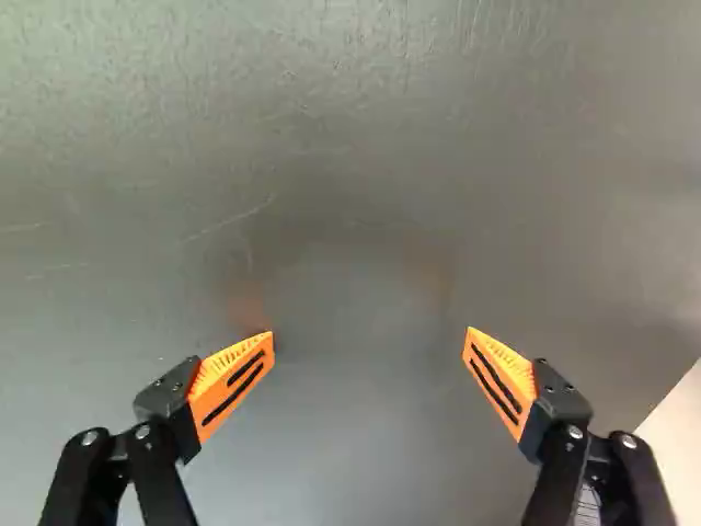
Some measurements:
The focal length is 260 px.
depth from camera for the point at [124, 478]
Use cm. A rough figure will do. I'd estimate 10 centimeters.
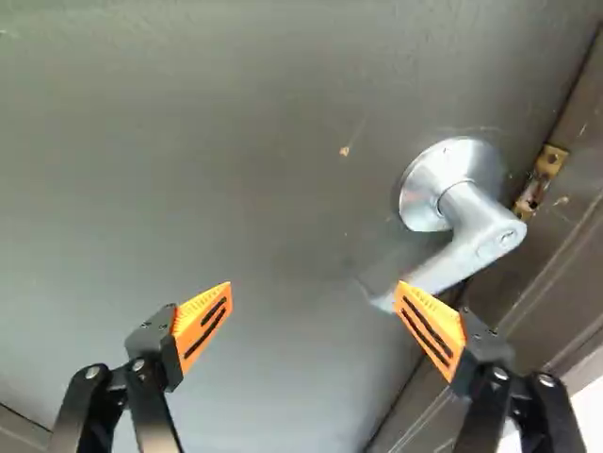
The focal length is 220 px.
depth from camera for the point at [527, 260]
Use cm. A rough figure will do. I'd estimate 18 centimeters.
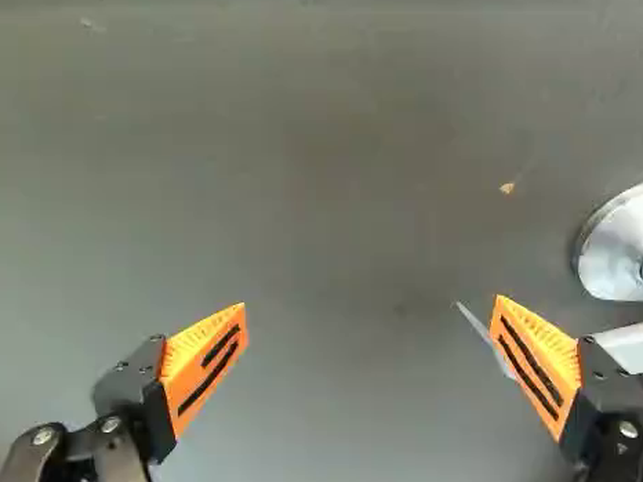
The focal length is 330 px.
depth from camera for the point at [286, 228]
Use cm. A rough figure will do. I'd estimate 22 centimeters.
